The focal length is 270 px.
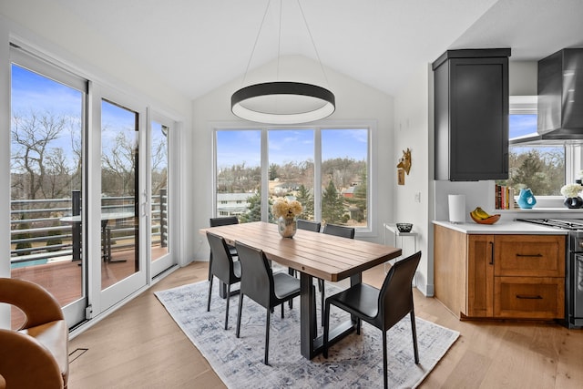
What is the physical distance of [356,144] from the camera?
4.21 m

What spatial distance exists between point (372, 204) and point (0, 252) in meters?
3.89

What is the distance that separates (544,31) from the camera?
236 cm

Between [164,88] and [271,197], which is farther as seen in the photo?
[271,197]

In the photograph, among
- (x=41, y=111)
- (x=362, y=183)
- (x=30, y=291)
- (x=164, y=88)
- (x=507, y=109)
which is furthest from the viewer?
(x=362, y=183)

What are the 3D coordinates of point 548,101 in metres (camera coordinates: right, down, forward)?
(2.67, -0.96, 2.83)

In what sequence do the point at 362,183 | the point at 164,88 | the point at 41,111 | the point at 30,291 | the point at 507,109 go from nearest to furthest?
the point at 30,291, the point at 41,111, the point at 507,109, the point at 164,88, the point at 362,183

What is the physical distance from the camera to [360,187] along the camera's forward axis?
4.22 meters

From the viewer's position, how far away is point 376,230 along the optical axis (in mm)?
4141

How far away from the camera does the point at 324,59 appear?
3934 mm

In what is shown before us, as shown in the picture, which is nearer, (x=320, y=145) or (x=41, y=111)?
(x=41, y=111)

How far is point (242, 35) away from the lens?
10.6ft

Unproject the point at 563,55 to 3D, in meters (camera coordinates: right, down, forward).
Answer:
(2.65, -1.36, 2.66)

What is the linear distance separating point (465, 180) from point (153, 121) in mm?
3638

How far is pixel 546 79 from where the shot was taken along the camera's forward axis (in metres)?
2.86

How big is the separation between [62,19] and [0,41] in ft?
1.80

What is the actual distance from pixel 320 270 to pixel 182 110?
130 inches

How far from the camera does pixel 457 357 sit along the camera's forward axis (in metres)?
1.94

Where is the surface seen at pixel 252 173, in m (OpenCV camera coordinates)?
(-0.61, -0.33, 4.32)

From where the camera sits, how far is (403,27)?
8.59 feet

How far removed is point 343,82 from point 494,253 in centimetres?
297

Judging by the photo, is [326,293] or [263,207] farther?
[263,207]

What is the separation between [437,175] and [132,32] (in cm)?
329
